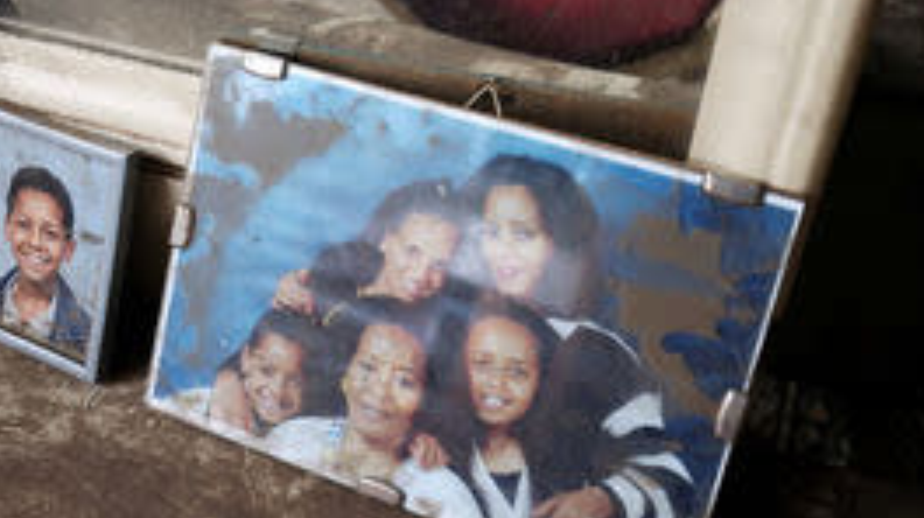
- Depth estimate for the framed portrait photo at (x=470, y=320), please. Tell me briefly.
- Somewhere near 745 mm.
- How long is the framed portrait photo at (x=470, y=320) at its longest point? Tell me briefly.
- 259 mm or so.
